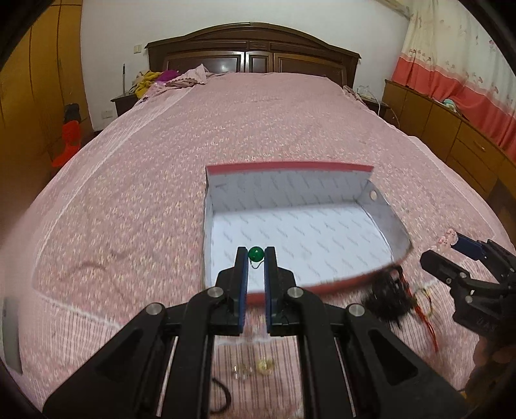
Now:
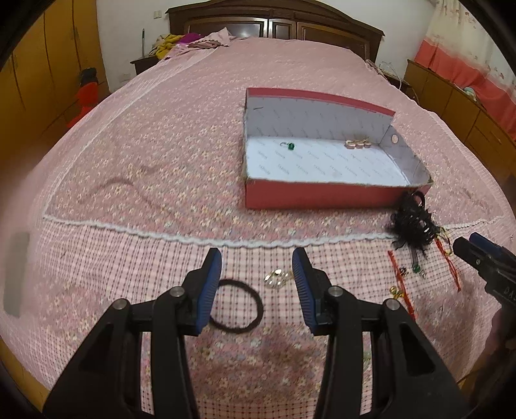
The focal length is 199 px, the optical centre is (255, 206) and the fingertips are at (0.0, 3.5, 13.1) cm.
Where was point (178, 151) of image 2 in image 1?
[144, 235]
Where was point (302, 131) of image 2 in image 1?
[270, 200]
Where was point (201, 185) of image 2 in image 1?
[167, 278]
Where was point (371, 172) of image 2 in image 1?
[345, 242]
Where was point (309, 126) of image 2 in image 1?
[277, 195]
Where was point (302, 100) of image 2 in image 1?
[268, 171]
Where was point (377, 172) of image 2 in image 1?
[352, 241]
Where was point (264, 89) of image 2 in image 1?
[225, 165]
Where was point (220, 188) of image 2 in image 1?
[185, 282]
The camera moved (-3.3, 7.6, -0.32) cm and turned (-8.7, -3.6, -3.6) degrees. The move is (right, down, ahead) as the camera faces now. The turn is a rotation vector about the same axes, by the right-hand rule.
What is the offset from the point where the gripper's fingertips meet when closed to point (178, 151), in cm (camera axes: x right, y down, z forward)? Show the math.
Match in image 1: (144, 235)
Lens distortion: too large to triangulate
Depth ≈ 28.5 cm
Right of the camera ≈ -11.9 cm
Down from the camera ≈ -8.7 cm
From the fingertips = (right, down, depth) - fingertips = (-11.9, -8.7, 28.5) - (0.0, 3.5, 13.1) = (-11.9, -12.2, 15.4) cm
Between the fingers? no
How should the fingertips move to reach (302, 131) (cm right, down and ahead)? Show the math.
Match in image 1: (270, 200)
Lens distortion: too large to triangulate
Depth ≈ 31.9 cm
Right of the camera ≈ 8.1 cm
Down from the camera ≈ -13.1 cm
From the fingertips = (right, down, depth) - fingertips = (8.1, -13.1, 31.9) - (0.0, 3.5, 13.1) = (8.1, -16.6, 18.8) cm
Between the fingers? no
